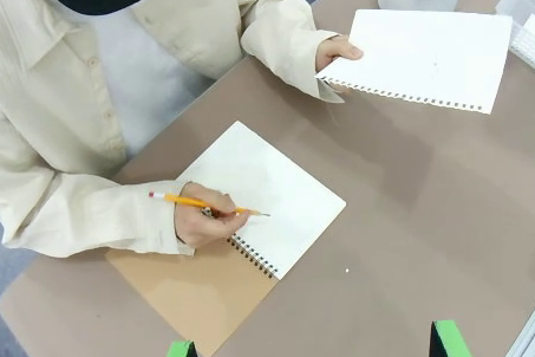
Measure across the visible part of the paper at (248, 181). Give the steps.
Real size ≈ 20.5 cm
Edges: (212, 146), (313, 242)
Size in the image = sqrt((313 - 212)^2 + (242 - 146)^2) = 139 px
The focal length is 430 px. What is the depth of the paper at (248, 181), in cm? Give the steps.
Distance = focal length * real size / size in the image = 430 * 20.5 / 139 = 63.4 cm
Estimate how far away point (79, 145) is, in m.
0.556
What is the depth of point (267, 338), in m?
0.531
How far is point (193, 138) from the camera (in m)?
0.628
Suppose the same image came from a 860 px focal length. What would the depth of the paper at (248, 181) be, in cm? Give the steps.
Distance = focal length * real size / size in the image = 860 * 20.5 / 139 = 126.8 cm
